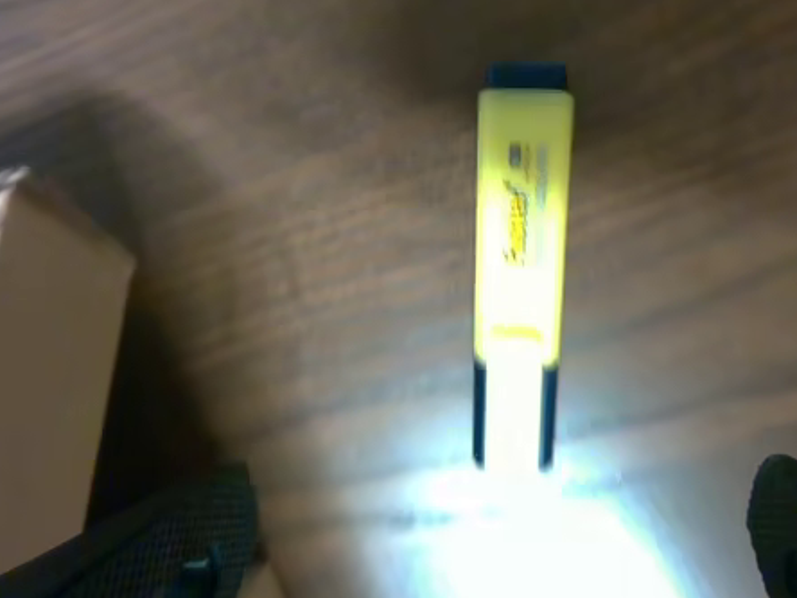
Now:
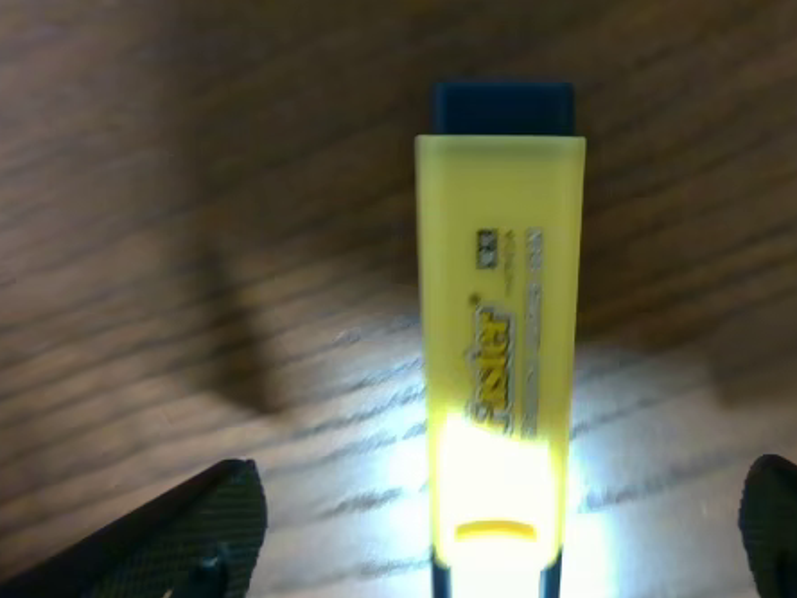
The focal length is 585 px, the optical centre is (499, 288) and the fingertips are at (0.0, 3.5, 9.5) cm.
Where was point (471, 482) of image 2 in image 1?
[502, 301]
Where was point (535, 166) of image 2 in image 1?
[544, 107]
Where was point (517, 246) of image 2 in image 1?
[532, 155]
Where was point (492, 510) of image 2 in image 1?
[515, 318]
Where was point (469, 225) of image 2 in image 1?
[505, 140]
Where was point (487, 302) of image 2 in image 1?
[514, 185]
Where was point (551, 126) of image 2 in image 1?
[555, 85]
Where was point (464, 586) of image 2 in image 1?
[494, 380]
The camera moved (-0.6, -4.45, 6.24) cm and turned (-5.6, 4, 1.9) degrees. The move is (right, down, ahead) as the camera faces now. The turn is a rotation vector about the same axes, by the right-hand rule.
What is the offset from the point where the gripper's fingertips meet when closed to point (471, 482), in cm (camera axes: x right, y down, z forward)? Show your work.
Same point in image 1: (502, 301)
Lens distortion: small
Corrected for the turn = (502, 301) rotated by (5.6, -4, -1.9) degrees = (461, 244)
Disparity in y = 244 - 482 = -238 px
Pixels from centre = 244 - 288 = -44 px
Depth = (focal length × move down - pixels from centre × move ahead) / disparity = (585 × (-4.45) - (-44) × 6.24) / (-238) = (-2603.25 - (-274.56)) / (-238) = -2328.69 / (-238) = 9.8 cm
Right of the camera = (x - centre x) × depth / focal length = (471 - 499) × 9.8 / 585 = -0.5 cm
Down from the camera = (y - centre y) × depth / focal length = (482 - 288) × 9.8 / 585 = 3.2 cm
From the fingertips = (right, down, depth) - fingertips = (-0.5, 3.2, 9.8) - (0.0, 3.5, 9.5) = (-0.5, -0.3, 0.3) cm
Would the fingertips close on that exact spot? yes
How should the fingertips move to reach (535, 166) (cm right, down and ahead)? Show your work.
Same point in image 1: (544, 107)
Lens distortion: small
Corrected for the turn = (544, 107) rotated by (5.6, -4, -1.9) degrees = (497, 42)
Disparity in y = 42 - 166 = -124 px
Pixels from centre = 42 - 288 = -246 px
Depth = (focal length × move down - pixels from centre × move ahead) / disparity = (585 × (-4.45) - (-246) × 6.24) / (-124) = (-2603.25 - (-1535.04)) / (-124) = -1068.21 / (-124) = 8.6 cm
Right of the camera = (x - centre x) × depth / focal length = (535 - 499) × 8.6 / 585 = 0.5 cm
Down from the camera = (y - centre y) × depth / focal length = (166 - 288) × 8.6 / 585 = -1.8 cm
From the fingertips = (right, down, depth) - fingertips = (0.5, -1.8, 8.6) - (0.0, 3.5, 9.5) = (0.5, -5.3, -0.9) cm
Would the fingertips close on that exact spot? no
